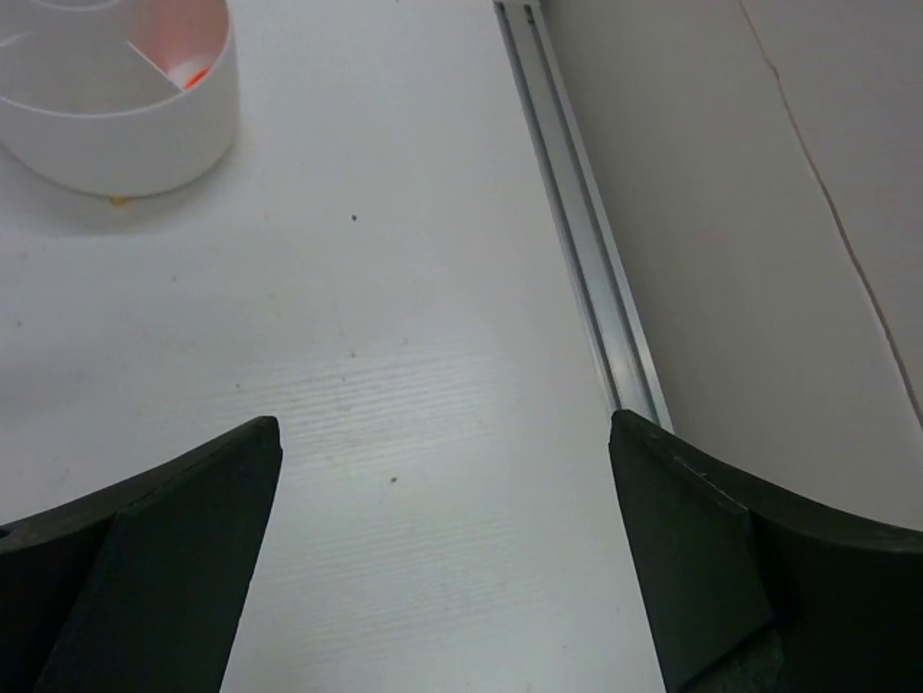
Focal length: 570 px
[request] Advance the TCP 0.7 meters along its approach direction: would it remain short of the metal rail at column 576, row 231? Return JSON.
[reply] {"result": false}
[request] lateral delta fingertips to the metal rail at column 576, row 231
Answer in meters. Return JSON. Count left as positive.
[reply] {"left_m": -0.102}
